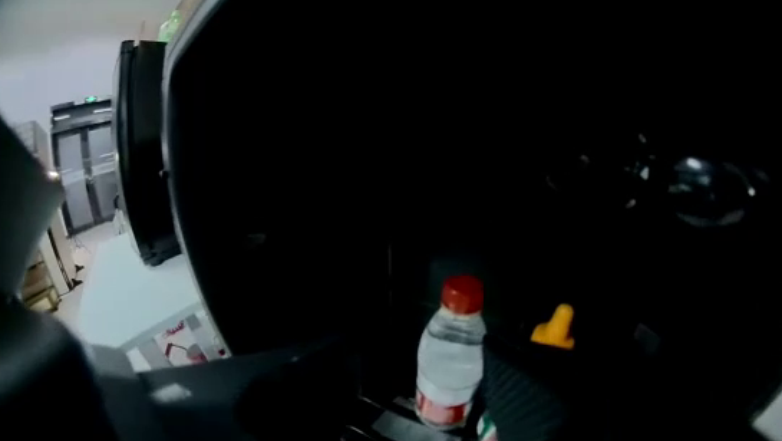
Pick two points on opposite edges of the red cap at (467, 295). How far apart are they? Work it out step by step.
True span ≈ 2.9 cm
Opposite edges: (442, 295), (482, 295)
Span in pixels = 482 - 442 = 40 px
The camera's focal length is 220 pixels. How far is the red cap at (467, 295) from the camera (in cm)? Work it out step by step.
Distance = focal length · true span / span in pixels = 220 · 2.9 / 40 = 15.9 cm
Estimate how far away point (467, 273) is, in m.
0.371
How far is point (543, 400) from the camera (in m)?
0.045
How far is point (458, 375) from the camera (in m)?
0.154
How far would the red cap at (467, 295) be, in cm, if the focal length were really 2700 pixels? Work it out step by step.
Distance = focal length · true span / span in pixels = 2700 · 2.9 / 40 = 195.8 cm
